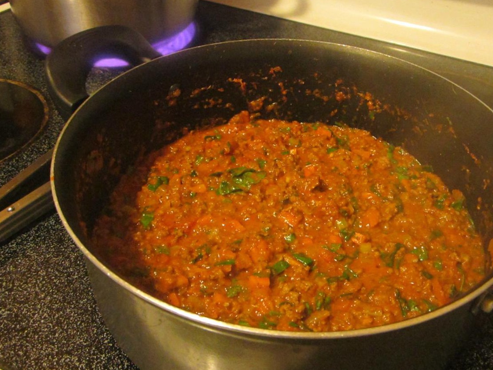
Question: How far away from the viewer does the meat sauce located at x=292, y=227 sit, in millimeters? Return JSON.
Answer: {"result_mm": 404}

Question: Find the distance between the spot at pixel x=448, y=156 and the camera. Measure in millimeters. Return JSON.
Answer: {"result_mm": 434}

Question: In three-dimensional space, how far apart are the meat sauce located at x=292, y=227 and the spot at pixel x=257, y=175, in millimeters? Return JSON.
Answer: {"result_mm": 48}

Question: Need depth of the spot at pixel x=224, y=165 from the camera. Measure in millimeters. Return JSON.
Answer: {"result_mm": 446}

Question: Camera-to-spot at pixel x=303, y=126 range, in millimeters? Return JSON.
Answer: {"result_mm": 481}

Question: At what distance from the camera does the spot at pixel x=257, y=175 appear, in millimeters? Return JSON.
Answer: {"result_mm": 435}

Question: Distance of the spot at pixel x=303, y=126 relative to the spot at pixel x=224, y=165, in millimeters? Return JSON.
Answer: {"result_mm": 68}

